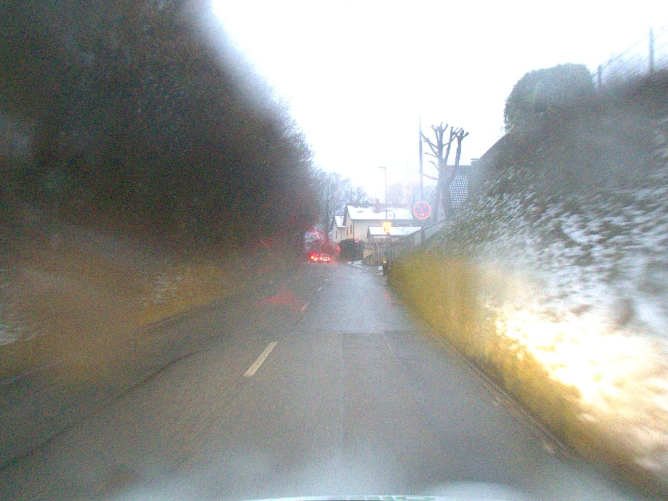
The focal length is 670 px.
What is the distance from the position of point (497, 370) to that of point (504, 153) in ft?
32.1

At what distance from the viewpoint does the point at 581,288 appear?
737 centimetres

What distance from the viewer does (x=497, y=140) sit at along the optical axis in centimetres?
1779

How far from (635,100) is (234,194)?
2193 centimetres

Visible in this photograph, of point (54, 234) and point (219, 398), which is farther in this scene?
point (54, 234)

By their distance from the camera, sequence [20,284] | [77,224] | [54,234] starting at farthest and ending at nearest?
[77,224], [54,234], [20,284]

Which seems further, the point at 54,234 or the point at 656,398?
the point at 54,234

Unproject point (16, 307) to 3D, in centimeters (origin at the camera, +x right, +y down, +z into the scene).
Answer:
(-461, 79, 989)

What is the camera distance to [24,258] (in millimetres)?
11718

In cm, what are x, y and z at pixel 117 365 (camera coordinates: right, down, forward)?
(-307, 156, 960)

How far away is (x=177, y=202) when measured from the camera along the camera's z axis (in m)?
23.4

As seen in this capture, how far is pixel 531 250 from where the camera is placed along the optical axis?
9.74 meters

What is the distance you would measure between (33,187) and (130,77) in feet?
9.24

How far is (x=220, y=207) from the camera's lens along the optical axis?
29597mm

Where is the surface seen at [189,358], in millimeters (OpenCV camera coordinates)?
(-2122, 1508, 9936)

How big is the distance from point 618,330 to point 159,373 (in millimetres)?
5666

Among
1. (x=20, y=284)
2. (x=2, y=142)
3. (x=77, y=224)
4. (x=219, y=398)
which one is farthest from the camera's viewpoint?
(x=77, y=224)

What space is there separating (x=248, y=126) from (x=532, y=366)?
45.6 ft

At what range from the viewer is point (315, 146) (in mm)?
29251

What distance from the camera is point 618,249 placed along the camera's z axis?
740 centimetres

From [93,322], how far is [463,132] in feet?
64.2

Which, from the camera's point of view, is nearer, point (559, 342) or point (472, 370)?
point (559, 342)

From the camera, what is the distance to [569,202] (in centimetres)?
995
